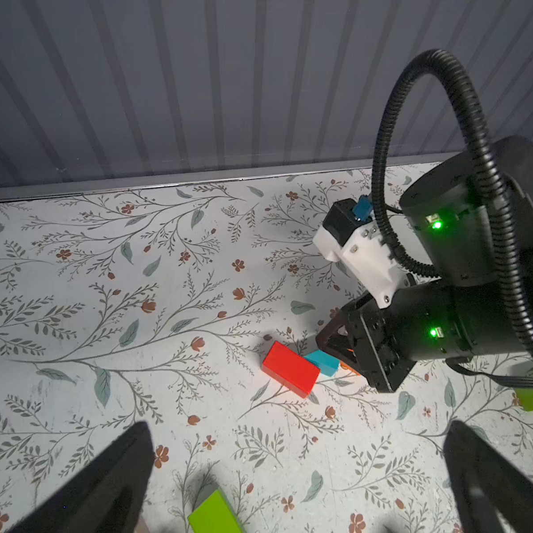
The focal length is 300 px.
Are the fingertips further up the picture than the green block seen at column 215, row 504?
Yes.

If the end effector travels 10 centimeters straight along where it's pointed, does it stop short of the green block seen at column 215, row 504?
No.

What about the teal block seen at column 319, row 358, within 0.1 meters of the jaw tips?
No.

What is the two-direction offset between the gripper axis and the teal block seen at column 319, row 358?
The in-plane displacement from the gripper axis to the teal block seen at column 319, row 358 amounts to 2.5 centimeters right and 14.6 centimeters down.

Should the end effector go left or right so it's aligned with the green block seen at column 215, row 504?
Left, no doubt.

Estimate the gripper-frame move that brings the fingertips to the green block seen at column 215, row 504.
Move 6.9 centimeters left, 19.5 centimeters down and 7.8 centimeters forward.

